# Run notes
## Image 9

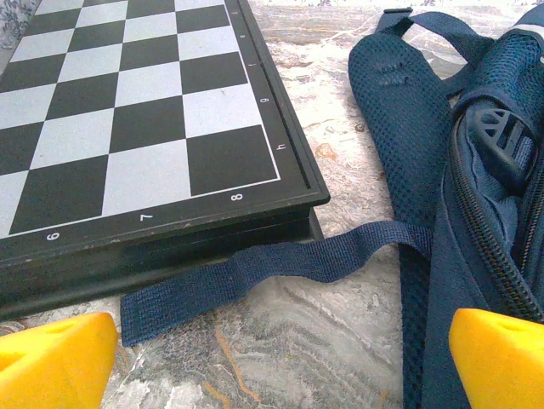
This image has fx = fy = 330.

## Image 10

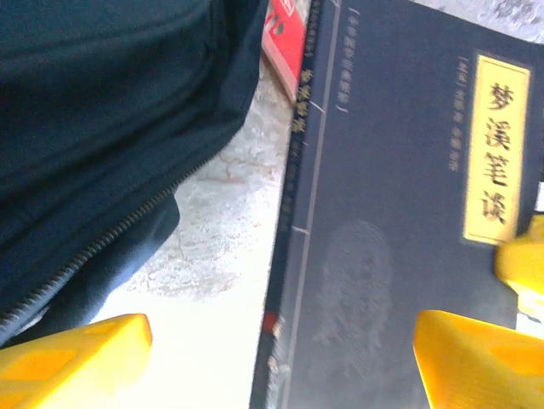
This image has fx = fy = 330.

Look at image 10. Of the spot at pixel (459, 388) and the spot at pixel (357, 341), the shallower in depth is the spot at pixel (459, 388).
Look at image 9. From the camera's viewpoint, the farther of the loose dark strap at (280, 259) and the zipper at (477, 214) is the loose dark strap.
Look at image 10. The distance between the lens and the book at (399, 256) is 14.1 cm.
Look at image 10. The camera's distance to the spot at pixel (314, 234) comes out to 12.7 cm.
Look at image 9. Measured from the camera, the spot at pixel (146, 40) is 24.4 cm away.
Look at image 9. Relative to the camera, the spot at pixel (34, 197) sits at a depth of 15.6 cm.
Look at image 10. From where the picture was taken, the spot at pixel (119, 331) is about 7.7 cm away.
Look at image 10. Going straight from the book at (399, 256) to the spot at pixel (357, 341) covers 3.9 cm.
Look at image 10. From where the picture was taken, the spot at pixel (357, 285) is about 13.3 cm away.
